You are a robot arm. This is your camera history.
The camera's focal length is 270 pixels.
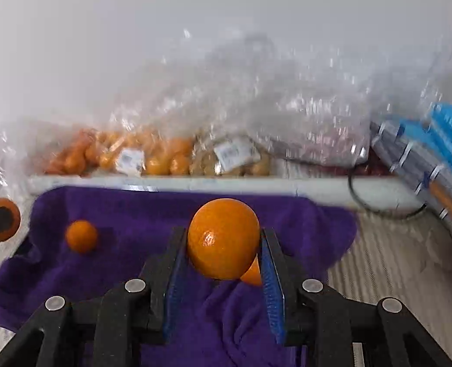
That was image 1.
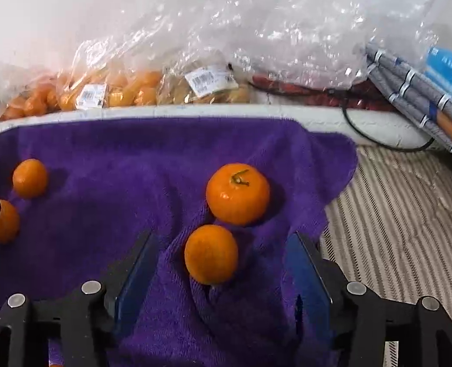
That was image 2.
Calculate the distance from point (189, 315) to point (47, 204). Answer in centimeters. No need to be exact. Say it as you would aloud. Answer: seventeen centimetres
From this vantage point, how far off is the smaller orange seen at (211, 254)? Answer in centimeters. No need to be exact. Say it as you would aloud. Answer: fifteen centimetres
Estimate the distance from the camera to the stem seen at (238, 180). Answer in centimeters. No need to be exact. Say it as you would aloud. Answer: seventeen centimetres
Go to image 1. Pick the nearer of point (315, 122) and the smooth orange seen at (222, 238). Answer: the smooth orange seen at (222, 238)
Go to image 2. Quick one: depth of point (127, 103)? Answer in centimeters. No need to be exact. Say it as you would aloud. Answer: twenty-nine centimetres
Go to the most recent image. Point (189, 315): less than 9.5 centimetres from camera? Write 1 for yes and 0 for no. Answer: 0
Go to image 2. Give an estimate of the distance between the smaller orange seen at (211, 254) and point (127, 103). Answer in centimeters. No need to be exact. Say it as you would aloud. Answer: twenty-two centimetres
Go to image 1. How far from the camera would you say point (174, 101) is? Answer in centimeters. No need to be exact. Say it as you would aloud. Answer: forty centimetres
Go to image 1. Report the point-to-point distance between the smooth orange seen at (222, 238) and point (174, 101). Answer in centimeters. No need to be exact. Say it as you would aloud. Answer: thirty-four centimetres
